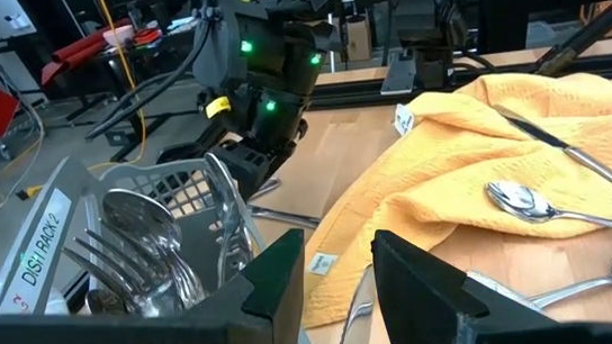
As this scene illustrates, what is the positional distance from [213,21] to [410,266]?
309mm

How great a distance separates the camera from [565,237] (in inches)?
12.92

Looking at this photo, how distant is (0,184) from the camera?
9.610ft

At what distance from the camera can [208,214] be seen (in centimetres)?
26.6

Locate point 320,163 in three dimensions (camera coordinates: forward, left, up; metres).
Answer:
(0.524, -0.019, 0.012)

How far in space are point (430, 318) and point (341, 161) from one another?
454 mm

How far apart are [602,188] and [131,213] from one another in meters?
0.409

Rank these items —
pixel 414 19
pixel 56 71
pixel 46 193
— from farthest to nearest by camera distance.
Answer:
pixel 56 71
pixel 414 19
pixel 46 193

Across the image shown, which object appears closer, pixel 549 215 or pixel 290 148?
pixel 549 215

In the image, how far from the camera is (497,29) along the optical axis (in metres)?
0.840

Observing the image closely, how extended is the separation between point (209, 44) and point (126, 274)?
0.221m

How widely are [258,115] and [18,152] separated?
13.494 ft

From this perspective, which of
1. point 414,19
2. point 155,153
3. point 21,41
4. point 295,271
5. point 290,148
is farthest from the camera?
point 21,41

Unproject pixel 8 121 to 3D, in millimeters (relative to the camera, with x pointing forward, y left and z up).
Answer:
(3416, 2886, 486)

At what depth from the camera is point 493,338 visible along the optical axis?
0.048 metres

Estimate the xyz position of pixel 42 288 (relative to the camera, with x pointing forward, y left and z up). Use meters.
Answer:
(0.138, 0.105, -0.046)

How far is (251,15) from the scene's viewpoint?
0.325 meters

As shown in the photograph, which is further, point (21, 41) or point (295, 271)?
point (21, 41)

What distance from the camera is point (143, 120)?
301.3 cm

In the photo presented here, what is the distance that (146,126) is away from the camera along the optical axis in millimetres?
3141

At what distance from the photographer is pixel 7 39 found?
3.405 metres

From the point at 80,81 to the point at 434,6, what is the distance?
13.093 feet

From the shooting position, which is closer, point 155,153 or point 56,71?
point 56,71
